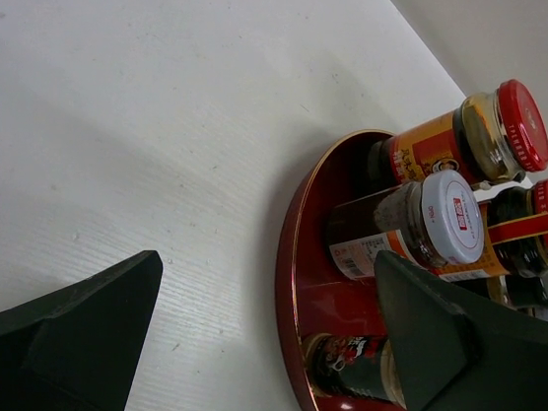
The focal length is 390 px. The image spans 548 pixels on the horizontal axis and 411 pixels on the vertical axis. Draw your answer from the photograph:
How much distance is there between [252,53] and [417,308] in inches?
9.82

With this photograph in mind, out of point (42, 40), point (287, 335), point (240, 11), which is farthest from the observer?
point (240, 11)

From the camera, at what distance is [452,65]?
0.596 m

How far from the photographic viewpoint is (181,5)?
26.4 cm

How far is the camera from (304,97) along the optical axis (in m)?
0.327

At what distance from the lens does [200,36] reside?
268 millimetres

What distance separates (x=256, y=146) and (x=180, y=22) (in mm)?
96

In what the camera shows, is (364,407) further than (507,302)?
No

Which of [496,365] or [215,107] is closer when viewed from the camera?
[496,365]

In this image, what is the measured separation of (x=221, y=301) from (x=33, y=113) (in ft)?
0.449

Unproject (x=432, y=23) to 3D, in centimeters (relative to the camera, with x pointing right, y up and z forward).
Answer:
(22.8, 26.2, 55.2)

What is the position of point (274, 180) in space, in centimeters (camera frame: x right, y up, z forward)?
(0.1, 1.8, 27.9)

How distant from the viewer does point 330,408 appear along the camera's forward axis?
0.826 ft

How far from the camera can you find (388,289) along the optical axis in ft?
0.429

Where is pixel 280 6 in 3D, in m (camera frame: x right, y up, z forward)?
(0.006, 0.173, 0.338)

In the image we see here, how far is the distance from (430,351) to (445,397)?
0.012m

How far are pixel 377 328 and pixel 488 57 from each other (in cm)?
48.2

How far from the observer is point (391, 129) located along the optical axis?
1.361 feet

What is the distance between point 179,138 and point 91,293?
0.151 m

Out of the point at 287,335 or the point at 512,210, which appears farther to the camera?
the point at 512,210

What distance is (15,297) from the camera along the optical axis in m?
0.161

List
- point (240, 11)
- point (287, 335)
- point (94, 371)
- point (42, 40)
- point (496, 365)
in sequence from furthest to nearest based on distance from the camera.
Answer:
point (240, 11), point (287, 335), point (42, 40), point (94, 371), point (496, 365)

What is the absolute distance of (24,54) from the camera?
0.189 meters
